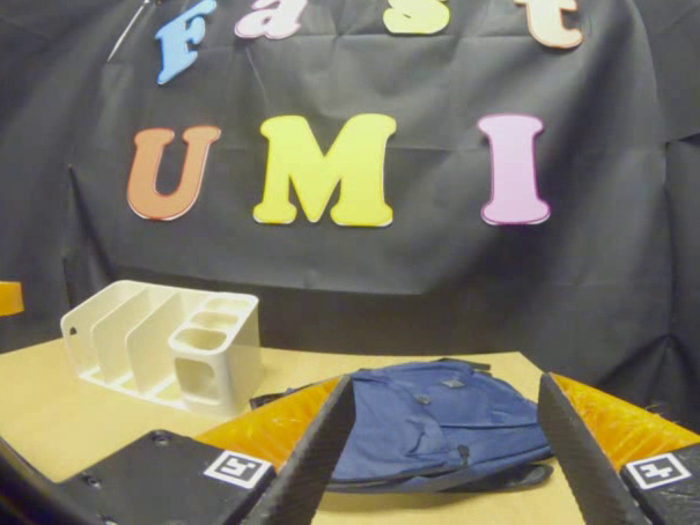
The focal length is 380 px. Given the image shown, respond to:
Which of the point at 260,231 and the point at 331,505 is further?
the point at 260,231

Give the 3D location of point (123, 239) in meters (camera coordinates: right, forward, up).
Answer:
(-0.687, 0.981, 0.062)

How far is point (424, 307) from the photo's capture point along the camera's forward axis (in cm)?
86.3

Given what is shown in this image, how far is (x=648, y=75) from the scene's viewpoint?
62.8cm

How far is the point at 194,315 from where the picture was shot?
620mm

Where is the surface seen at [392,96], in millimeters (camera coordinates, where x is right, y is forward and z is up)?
(91, 878, 475)

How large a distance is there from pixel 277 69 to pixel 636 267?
110.6cm

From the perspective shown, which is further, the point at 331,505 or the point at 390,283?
the point at 390,283

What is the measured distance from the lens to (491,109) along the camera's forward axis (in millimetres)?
816

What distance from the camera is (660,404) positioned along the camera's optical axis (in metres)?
0.673

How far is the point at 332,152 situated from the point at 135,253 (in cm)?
65.2

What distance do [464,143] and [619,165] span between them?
0.386 metres

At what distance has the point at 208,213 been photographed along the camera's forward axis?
3.125 feet

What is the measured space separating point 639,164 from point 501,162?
0.344 meters

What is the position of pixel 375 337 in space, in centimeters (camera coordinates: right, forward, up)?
(5.6, 89.3, -20.0)

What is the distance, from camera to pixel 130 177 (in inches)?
38.93

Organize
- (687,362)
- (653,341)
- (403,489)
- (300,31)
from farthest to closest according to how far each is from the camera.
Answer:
(300,31)
(653,341)
(687,362)
(403,489)

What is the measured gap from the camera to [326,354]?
911 millimetres

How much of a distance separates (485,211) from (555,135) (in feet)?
0.898

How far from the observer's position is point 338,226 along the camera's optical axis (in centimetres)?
89.1

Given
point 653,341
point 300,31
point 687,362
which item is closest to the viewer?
point 687,362

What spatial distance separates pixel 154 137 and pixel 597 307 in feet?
4.352

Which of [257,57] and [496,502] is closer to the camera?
[496,502]
